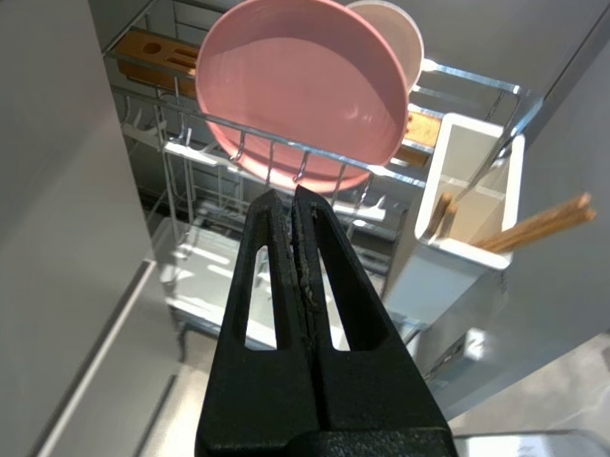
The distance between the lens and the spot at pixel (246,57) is 19.2 in.
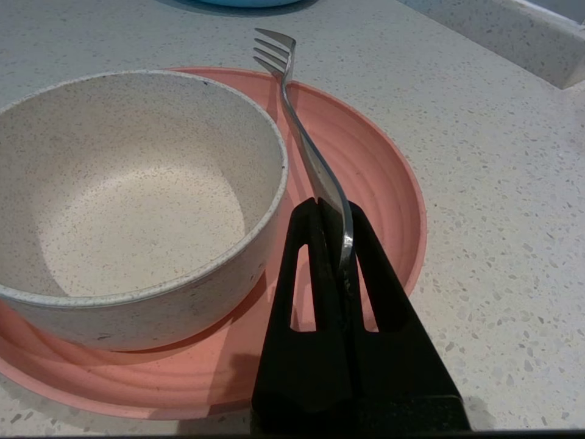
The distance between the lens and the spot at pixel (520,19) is 12.9 in.
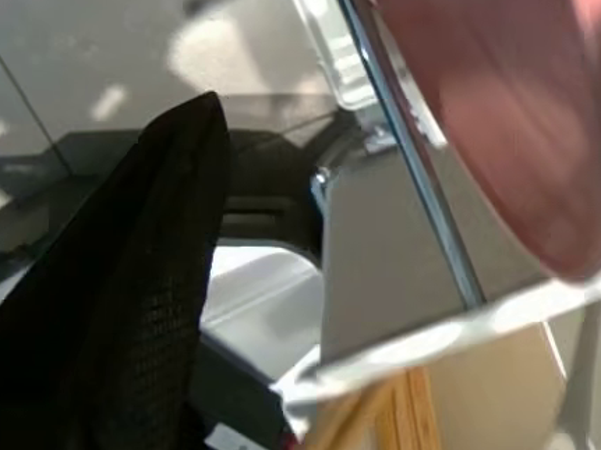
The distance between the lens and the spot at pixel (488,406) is 11.8 in.
